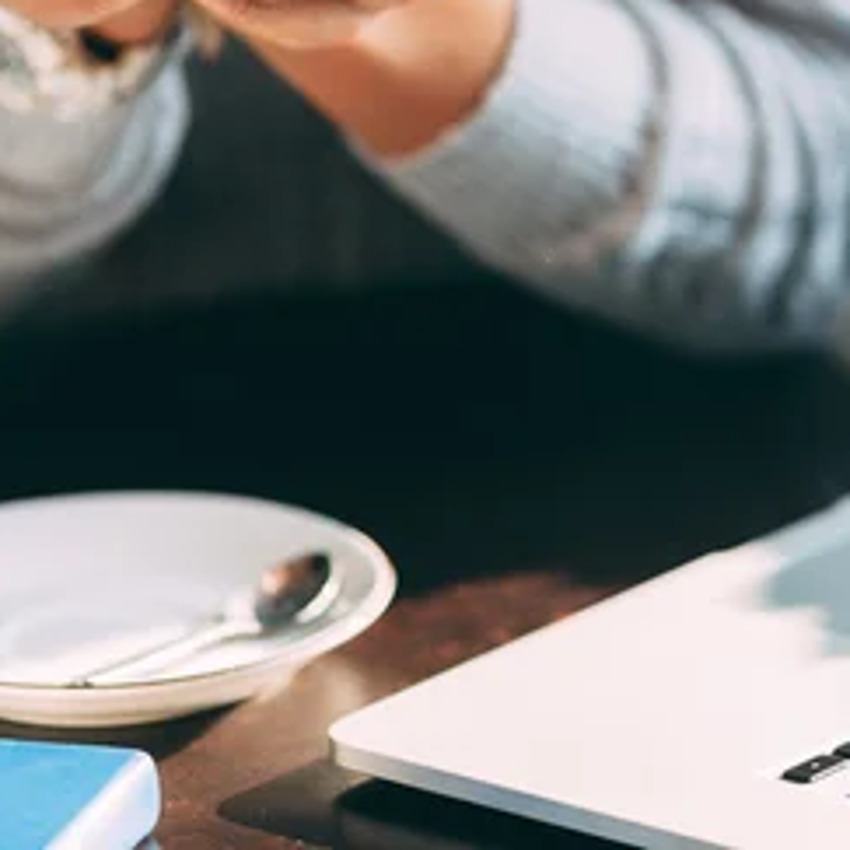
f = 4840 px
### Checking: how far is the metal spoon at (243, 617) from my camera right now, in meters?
Roughly 1.236 meters.

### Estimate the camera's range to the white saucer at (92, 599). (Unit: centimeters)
The camera is 125.5 centimeters from the white saucer at (92, 599).

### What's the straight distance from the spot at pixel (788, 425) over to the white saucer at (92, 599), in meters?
Around 0.247 meters.

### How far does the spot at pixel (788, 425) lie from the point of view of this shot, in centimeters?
Close to 141.4 centimeters.

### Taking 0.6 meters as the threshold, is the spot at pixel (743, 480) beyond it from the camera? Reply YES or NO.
YES

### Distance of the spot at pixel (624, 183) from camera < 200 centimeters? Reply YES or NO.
YES

